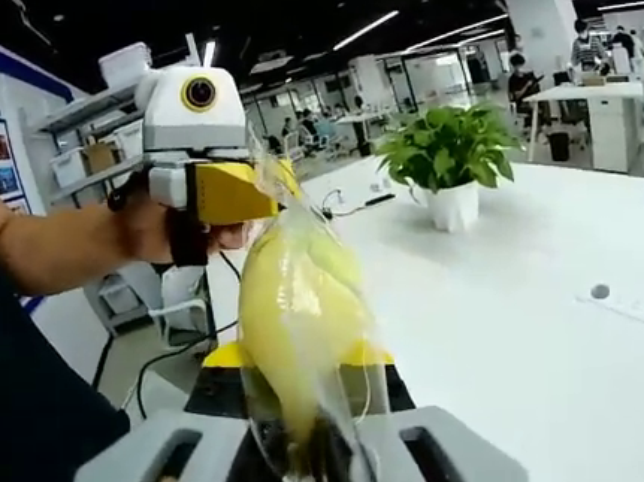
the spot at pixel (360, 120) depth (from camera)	513.4 cm
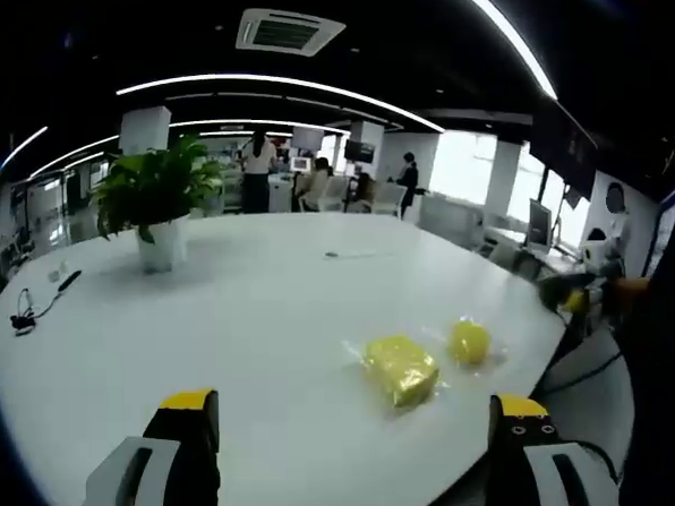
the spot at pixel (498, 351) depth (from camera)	35.1 cm
